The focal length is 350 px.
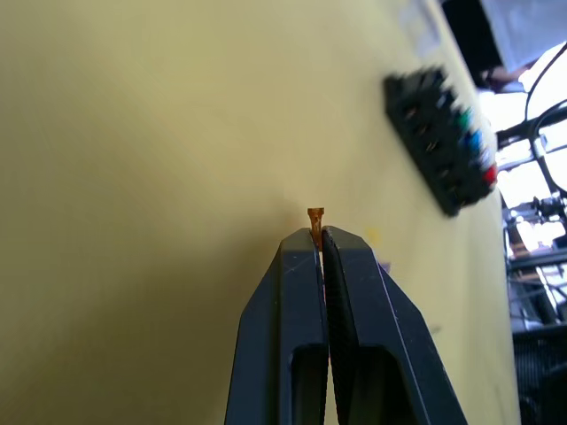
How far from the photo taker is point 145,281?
0.251 feet

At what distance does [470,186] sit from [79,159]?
243 millimetres

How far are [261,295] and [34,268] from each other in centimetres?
4.2

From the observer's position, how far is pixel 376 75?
0.777 feet

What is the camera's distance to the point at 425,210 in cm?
22.9

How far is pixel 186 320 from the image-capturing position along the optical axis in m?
0.080

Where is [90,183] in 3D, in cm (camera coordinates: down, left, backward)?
(-0.5, 4.1, -7.5)

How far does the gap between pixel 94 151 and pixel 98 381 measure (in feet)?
0.156

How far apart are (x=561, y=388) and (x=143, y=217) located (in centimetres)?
37.9

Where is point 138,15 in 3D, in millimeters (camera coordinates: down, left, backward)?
(-55, 41, -99)

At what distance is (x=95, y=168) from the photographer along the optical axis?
76 mm

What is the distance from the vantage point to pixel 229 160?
0.353 feet

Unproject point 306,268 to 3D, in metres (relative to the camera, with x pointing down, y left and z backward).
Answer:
(0.013, -0.005, -0.074)

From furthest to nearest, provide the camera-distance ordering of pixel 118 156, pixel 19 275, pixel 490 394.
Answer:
1. pixel 490 394
2. pixel 118 156
3. pixel 19 275

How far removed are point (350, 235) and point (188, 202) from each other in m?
0.043

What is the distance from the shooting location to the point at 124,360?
0.226ft

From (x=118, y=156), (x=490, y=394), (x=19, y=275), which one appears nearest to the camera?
(x=19, y=275)

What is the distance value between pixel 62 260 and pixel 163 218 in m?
0.024

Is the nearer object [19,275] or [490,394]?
[19,275]

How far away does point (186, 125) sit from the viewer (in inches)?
3.91

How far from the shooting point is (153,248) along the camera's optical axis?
80 mm

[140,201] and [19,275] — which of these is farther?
[140,201]
